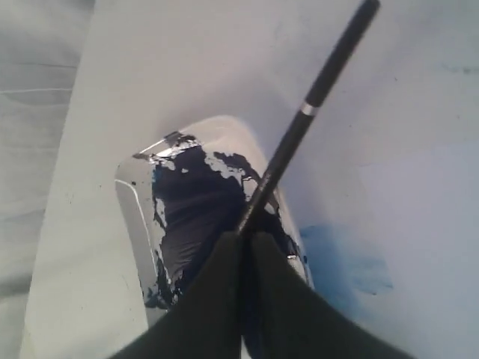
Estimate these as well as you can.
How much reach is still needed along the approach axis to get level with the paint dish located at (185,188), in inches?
Roughly 7.9 in ahead of the tips.
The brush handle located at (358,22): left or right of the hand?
The answer is right.
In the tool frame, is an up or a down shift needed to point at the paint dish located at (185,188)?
It's down.
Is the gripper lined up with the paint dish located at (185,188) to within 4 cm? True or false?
False
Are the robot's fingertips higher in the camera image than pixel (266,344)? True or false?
True.
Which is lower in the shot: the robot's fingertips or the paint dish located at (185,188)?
The robot's fingertips are lower in the shot.
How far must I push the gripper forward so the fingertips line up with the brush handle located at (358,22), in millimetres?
Estimated 115 mm.
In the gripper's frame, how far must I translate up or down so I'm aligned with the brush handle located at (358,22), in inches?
The gripper should go 2.9 in up.
